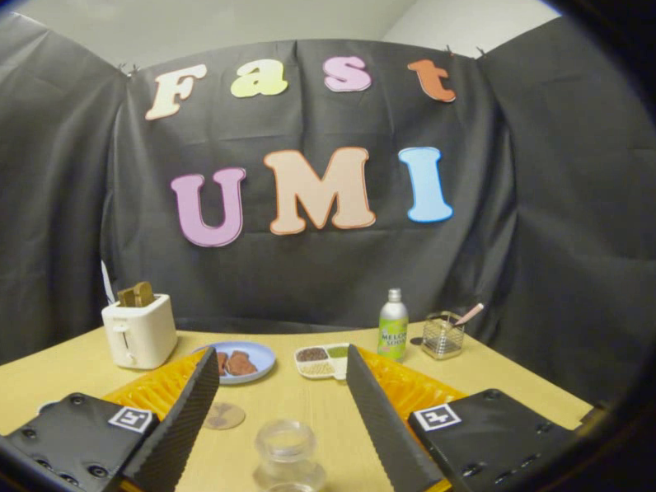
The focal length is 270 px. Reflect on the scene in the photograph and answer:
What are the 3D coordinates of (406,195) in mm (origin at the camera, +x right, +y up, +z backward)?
(261, 186, -846)

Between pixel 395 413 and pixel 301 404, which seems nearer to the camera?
pixel 395 413

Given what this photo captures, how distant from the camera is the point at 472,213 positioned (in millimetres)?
805

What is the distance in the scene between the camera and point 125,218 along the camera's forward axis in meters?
0.813

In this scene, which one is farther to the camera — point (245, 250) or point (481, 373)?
point (245, 250)

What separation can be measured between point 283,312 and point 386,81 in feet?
3.462

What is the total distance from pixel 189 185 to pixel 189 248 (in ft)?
0.846

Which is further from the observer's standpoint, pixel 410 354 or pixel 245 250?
pixel 245 250

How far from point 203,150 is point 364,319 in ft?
2.865

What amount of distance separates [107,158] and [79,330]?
2.750 feet

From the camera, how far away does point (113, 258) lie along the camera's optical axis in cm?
81.4

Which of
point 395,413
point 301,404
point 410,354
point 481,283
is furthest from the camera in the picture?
point 481,283

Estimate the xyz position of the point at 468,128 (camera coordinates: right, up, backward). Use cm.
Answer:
(55.1, 49.7, -83.1)

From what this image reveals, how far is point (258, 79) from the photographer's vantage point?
835 mm

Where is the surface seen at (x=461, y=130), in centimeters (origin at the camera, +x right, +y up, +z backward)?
(52.3, 48.8, -84.0)

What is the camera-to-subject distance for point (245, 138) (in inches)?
32.80

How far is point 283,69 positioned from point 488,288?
1200 mm

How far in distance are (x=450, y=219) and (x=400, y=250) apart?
0.698ft

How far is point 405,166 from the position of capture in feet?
2.776

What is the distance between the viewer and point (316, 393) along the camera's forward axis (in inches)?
17.01

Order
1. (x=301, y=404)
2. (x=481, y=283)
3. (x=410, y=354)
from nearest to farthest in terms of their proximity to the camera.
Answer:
(x=301, y=404)
(x=410, y=354)
(x=481, y=283)

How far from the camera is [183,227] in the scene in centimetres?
83.5

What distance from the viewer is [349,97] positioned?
2.751ft
